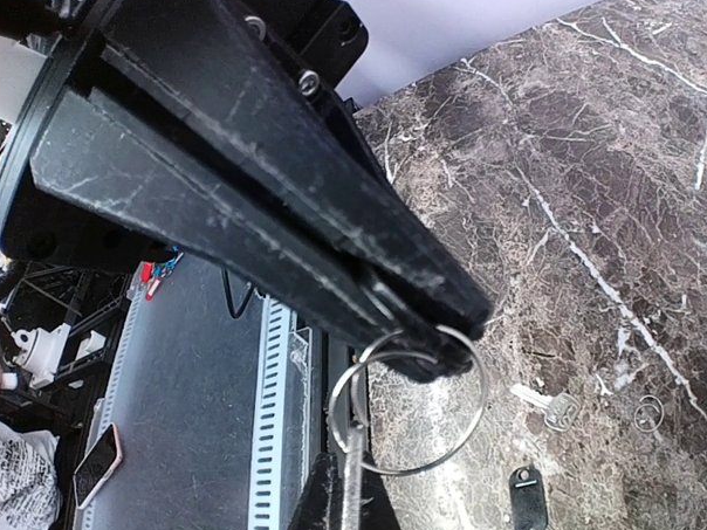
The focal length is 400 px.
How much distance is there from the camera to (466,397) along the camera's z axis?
0.903 feet

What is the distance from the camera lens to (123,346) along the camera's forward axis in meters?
0.61

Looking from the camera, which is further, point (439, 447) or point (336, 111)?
point (439, 447)

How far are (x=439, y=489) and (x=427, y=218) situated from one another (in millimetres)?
251

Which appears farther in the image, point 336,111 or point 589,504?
point 589,504

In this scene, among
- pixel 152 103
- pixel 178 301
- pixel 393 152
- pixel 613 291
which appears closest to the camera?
pixel 152 103

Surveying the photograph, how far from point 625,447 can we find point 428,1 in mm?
581

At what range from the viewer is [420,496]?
9.82 inches

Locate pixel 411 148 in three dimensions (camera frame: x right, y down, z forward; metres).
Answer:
(0.070, -0.141, 0.469)

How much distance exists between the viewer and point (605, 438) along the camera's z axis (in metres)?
0.20

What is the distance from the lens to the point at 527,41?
0.46 meters

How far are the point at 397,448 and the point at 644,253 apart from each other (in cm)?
24.0

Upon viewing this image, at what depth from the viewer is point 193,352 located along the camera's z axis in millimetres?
480

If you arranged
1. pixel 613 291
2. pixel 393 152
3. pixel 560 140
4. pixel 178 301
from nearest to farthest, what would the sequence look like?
pixel 613 291 → pixel 560 140 → pixel 393 152 → pixel 178 301

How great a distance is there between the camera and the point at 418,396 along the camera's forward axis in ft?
0.97

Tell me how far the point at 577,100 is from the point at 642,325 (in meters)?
0.26

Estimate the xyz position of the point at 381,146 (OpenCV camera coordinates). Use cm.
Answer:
(3.6, -15.2, 50.3)

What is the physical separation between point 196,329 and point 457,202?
36.7 cm

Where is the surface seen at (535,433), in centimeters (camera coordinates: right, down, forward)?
(12.2, 11.2, 23.3)

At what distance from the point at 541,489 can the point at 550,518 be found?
2.1 centimetres

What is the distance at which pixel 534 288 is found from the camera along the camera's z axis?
291 millimetres

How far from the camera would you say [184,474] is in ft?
1.23

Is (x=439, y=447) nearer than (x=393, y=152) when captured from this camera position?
Yes
